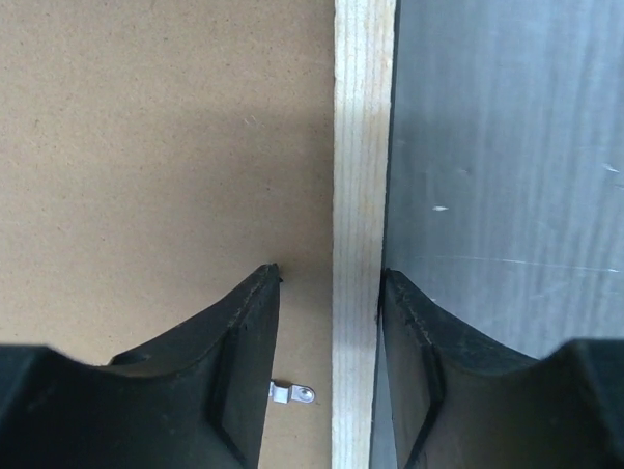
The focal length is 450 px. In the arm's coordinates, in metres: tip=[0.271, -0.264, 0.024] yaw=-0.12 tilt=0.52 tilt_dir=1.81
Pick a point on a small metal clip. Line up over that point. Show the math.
Small metal clip: at (286, 393)
Where the gripper would land: (329, 276)
Error right in the picture ≈ -0.019 m
Error up in the picture ≈ -0.055 m
Picture right, in the arm's axes = (cos(yaw), sin(yaw)) = (cos(-0.12), sin(-0.12)) = (0.993, -0.120)
Picture up, in the arm's axes = (-sin(yaw), cos(yaw)) = (0.120, 0.993)
Move = error right × picture right + error up × picture up = -0.019 × (0.993, -0.120) + (-0.055) × (0.120, 0.993) = (-0.025, -0.052) m
Target = tip + move = (0.271, -0.264) + (-0.025, -0.052) = (0.246, -0.316) m
Distance to move = √((-0.025)² + (-0.052)²) = 0.058 m
Lined up before moving (within 0.02 m)? 0.058 ≥ 0.02, so no
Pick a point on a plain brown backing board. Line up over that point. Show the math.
Plain brown backing board: at (115, 103)
Where the gripper would land: (329, 276)
Error right in the picture ≈ -0.070 m
Error up in the picture ≈ 0.055 m
Picture right, in the arm's axes = (cos(yaw), sin(yaw)) = (cos(-0.12), sin(-0.12)) = (0.993, -0.120)
Picture up, in the arm's axes = (-sin(yaw), cos(yaw)) = (0.120, 0.993)
Move = error right × picture right + error up × picture up = -0.070 × (0.993, -0.120) + 0.055 × (0.120, 0.993) = (-0.063, 0.063) m
Target = tip + move = (0.271, -0.264) + (-0.063, 0.063) = (0.208, -0.201) m
Distance to move = √((-0.063)² + 0.063²) = 0.089 m
Lined up before moving (within 0.02 m)? 0.089 ≥ 0.02, so no
